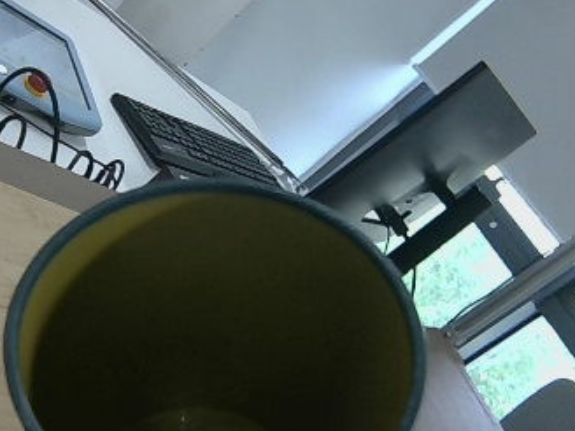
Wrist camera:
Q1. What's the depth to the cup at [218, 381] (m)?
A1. 0.218 meters

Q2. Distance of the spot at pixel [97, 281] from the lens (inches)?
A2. 7.2 inches

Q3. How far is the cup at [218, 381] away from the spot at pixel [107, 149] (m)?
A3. 0.917 meters

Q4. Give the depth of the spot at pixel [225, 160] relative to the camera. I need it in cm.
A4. 140.4 centimeters

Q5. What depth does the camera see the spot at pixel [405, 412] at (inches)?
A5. 6.1 inches

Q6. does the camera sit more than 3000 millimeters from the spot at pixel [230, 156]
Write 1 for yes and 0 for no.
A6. 0

